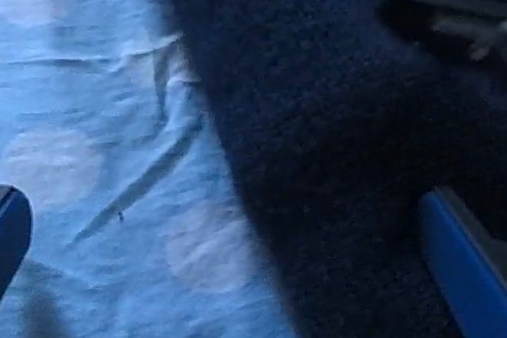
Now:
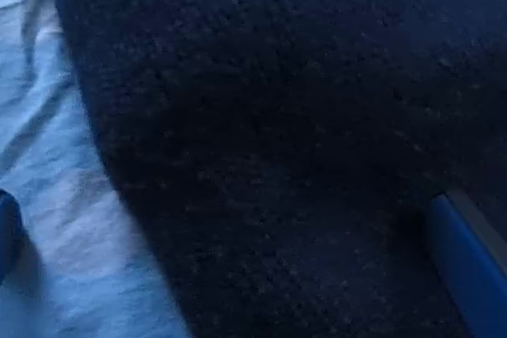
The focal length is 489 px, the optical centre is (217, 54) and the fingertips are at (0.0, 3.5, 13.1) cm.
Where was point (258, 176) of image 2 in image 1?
[383, 202]
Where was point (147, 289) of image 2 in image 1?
[263, 305]
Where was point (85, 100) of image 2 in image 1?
[226, 139]
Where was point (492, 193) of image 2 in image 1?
out of view
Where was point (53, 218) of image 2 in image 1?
[183, 239]
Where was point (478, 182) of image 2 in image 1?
out of view
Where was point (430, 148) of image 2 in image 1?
out of view
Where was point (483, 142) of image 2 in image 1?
out of view
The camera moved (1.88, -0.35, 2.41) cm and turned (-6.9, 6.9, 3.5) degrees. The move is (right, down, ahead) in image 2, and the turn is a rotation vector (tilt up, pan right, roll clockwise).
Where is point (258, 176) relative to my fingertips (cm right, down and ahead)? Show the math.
In image 1: (383, 202)
Lens distortion: too large to triangulate
Depth: about 10.3 cm
Right of the camera = (x - centre x) * depth / focal length = (258 - 217) * 10.3 / 489 = 0.9 cm
Down from the camera = (y - centre y) * depth / focal length = (176 - 54) * 10.3 / 489 = 2.6 cm
From the fingertips = (right, down, depth) - fingertips = (0.9, 2.6, 10.3) - (0.0, 3.5, 13.1) = (0.9, -0.9, -2.8) cm
Between the fingers? maybe
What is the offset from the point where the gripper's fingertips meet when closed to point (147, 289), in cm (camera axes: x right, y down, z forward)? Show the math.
In image 1: (263, 305)
Lens distortion: too large to triangulate
Depth: about 11.4 cm
Right of the camera: about -1.8 cm
Down from the camera: about 6.0 cm
From the fingertips = (right, down, depth) - fingertips = (-1.8, 6.0, 11.4) - (0.0, 3.5, 13.1) = (-1.8, 2.5, -1.7) cm
Between the fingers? no
